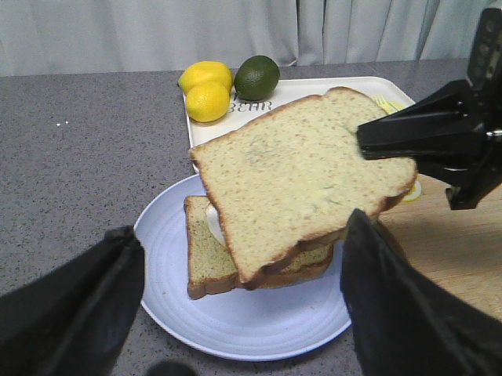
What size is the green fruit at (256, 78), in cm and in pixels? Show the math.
Real size ≈ 7.6 cm
Opposite edges: (245, 100), (267, 57)
Size in the image = √((267 - 245)² + (100 - 57)²) = 48 px
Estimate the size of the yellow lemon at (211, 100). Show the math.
Real size ≈ 6.7 cm
Opposite edges: (186, 109), (229, 94)
Size in the image = √((229 - 186)² + (109 - 94)²) = 46 px
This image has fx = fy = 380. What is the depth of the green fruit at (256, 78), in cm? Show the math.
Depth = focal length × real size / size in the image = 380 × 7.6 / 48 = 60.2 cm
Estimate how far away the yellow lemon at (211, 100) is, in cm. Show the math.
Depth = focal length × real size / size in the image = 380 × 6.7 / 46 = 55.3 cm
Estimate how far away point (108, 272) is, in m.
0.09
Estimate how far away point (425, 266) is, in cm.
36.2
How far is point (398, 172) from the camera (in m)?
0.25
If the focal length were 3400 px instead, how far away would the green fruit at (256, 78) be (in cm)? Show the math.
Depth = focal length × real size / size in the image = 3400 × 7.6 / 48 = 538.3 cm
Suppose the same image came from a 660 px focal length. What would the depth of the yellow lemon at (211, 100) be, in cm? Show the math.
Depth = focal length × real size / size in the image = 660 × 6.7 / 46 = 96.1 cm
